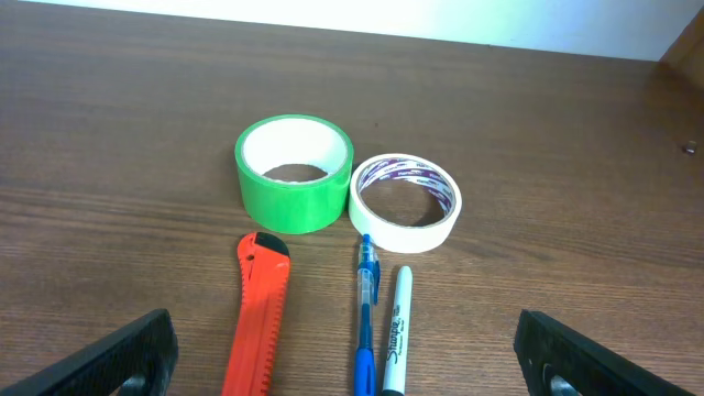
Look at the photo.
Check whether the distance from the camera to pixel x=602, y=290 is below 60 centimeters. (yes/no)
Yes.
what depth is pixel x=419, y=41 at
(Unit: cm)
56.5 centimeters.
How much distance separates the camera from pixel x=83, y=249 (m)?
0.253 meters.
